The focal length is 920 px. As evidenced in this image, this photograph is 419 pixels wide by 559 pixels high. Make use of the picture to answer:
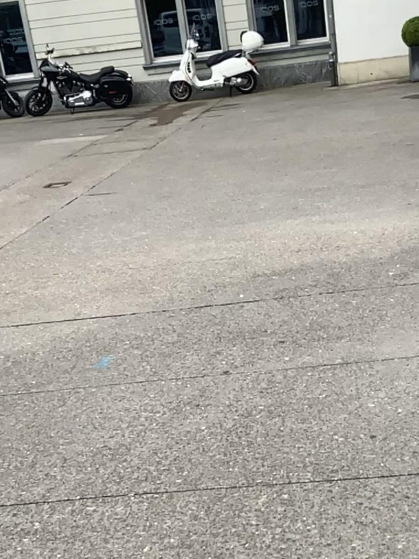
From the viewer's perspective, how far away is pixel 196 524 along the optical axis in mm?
3008

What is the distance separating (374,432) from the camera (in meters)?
3.42

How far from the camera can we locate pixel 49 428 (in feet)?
13.0

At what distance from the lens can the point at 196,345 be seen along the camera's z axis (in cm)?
465

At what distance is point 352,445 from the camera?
132 inches

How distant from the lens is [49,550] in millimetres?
2999

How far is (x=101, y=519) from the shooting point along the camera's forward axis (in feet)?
10.3
